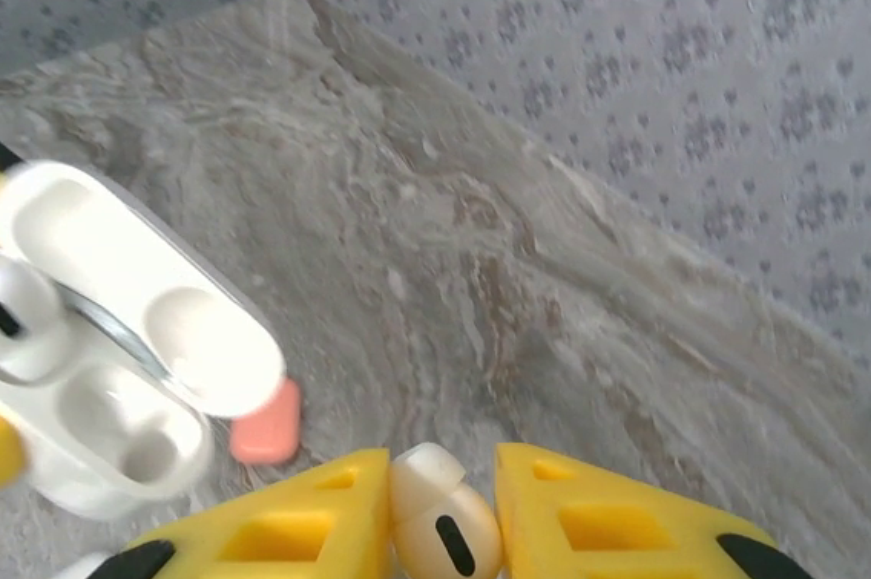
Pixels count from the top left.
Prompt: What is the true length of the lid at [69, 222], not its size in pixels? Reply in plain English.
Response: Looks like 5.9 cm.

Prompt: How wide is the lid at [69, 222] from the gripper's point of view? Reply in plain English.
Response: 1.7 cm

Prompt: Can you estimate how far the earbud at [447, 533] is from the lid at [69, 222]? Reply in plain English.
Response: Around 8.2 cm, point to point.

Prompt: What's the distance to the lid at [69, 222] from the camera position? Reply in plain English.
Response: It's roughly 10.4 cm from the lens.

